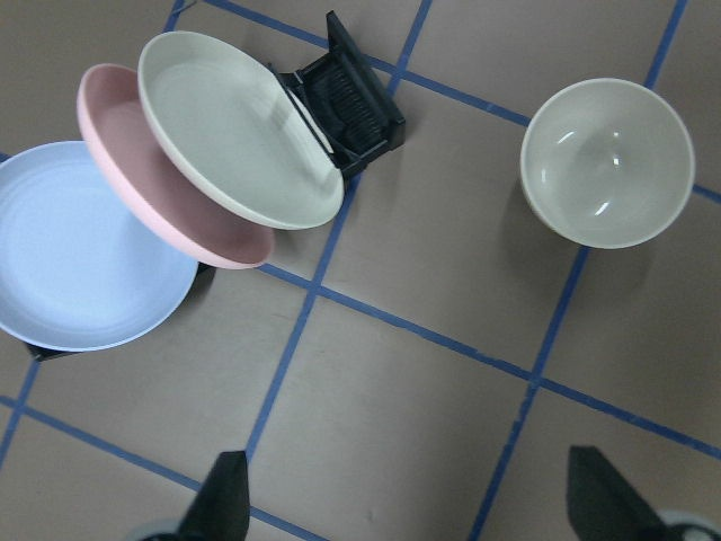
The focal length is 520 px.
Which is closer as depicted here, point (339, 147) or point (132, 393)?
point (339, 147)

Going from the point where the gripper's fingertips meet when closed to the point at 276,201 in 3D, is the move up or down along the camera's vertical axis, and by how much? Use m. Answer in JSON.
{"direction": "up", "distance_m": 0.120}

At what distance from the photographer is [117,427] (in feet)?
1.793

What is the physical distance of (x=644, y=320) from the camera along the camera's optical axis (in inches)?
20.68

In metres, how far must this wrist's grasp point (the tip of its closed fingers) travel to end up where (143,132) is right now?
0.347

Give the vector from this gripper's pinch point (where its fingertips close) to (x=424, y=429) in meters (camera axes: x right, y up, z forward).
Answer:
(0.049, -0.103, 0.373)

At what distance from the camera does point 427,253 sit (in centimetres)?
53.5

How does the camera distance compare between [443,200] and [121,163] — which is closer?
[121,163]

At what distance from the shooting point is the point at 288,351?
54.0cm

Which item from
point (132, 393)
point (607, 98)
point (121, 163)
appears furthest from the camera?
point (132, 393)

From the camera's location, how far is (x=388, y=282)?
53.7 centimetres

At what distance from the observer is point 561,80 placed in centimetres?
53.1

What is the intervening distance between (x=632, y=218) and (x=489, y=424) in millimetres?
243

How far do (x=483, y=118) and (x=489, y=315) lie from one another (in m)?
0.200

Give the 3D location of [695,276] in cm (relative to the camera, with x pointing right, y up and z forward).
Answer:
(33.4, -0.4, 52.4)

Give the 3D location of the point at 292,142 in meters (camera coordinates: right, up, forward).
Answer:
(-0.071, 0.129, 0.519)

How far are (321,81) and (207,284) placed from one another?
9.42 inches

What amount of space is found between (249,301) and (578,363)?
1.120 feet

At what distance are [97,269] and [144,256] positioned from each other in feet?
0.158

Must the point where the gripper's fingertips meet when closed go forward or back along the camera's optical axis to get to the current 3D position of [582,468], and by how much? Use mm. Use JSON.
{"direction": "back", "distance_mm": 25}

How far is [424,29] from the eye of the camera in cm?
53.8

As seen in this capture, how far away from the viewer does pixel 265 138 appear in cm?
49.4

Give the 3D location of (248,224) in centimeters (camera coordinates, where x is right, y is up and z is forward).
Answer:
(-10.6, 4.4, 48.0)

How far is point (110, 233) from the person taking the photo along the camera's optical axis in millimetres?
521

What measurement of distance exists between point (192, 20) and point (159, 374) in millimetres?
373

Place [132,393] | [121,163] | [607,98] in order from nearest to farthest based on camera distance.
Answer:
1. [121,163]
2. [607,98]
3. [132,393]
